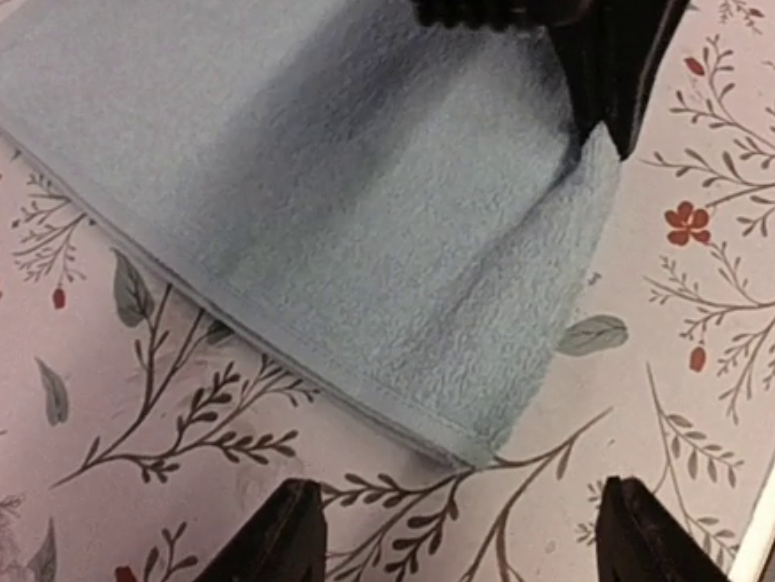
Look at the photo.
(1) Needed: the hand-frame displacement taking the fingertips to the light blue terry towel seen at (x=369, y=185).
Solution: left 3.0 cm / up 0.9 cm / forward 11.4 cm
